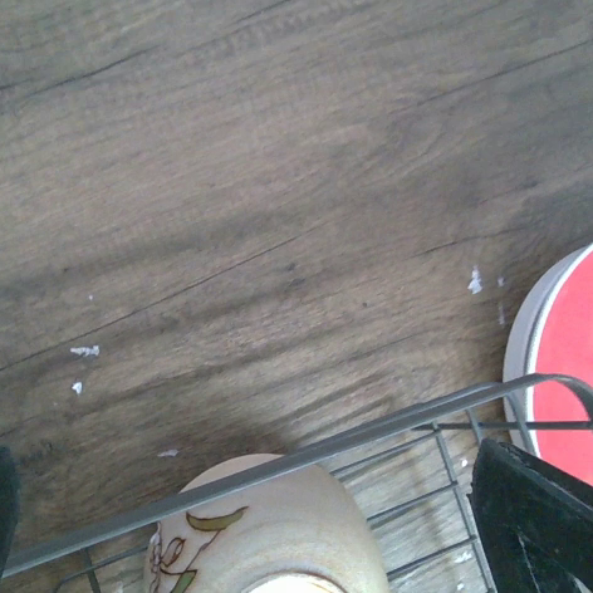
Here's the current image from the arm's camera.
[request] How far across, left or right, is the red plate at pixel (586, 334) from the jaws? Tell me briefly.
[reply] 19.7 centimetres to the right or so.
